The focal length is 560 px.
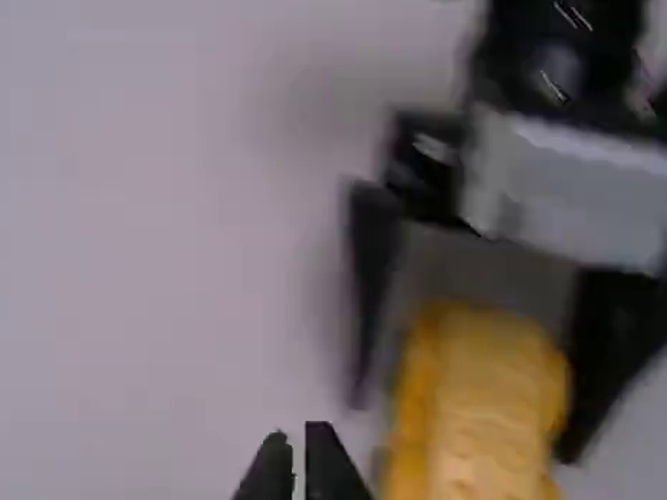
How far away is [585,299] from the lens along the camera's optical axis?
0.23 metres

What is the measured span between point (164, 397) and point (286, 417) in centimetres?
4.9

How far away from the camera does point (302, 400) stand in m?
0.22

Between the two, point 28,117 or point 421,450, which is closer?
point 421,450

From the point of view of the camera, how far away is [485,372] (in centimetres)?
19.1

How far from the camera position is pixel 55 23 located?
323mm

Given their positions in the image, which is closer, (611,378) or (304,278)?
(611,378)

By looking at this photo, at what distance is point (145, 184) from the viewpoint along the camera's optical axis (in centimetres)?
26.8

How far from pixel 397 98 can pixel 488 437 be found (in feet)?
0.63

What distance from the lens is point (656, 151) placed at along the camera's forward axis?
0.389 ft

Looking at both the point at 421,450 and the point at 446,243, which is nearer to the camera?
the point at 421,450

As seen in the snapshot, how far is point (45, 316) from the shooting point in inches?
9.05

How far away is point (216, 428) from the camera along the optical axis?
21.3cm

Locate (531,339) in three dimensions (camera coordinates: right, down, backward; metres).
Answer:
(0.069, 0.031, -0.200)

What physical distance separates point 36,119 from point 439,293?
0.22 m

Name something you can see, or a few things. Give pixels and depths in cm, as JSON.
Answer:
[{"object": "yellow car", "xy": [479, 456], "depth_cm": 17.7}]

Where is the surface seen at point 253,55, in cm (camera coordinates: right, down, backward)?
(-4.6, -11.1, -31.9)

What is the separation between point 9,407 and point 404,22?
292 millimetres
